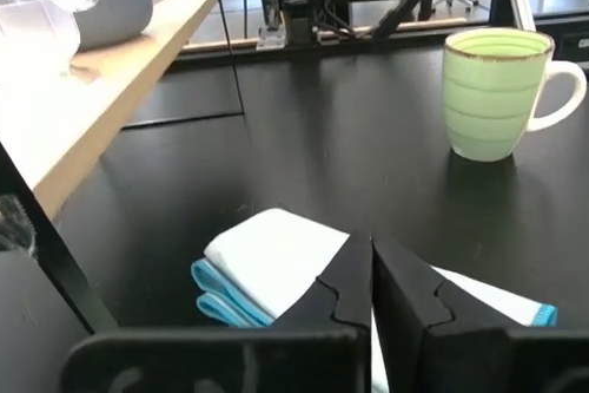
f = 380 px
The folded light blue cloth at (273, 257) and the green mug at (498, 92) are 22.0 centimeters apart.
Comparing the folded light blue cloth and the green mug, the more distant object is the green mug.
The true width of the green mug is 12.0 centimeters.
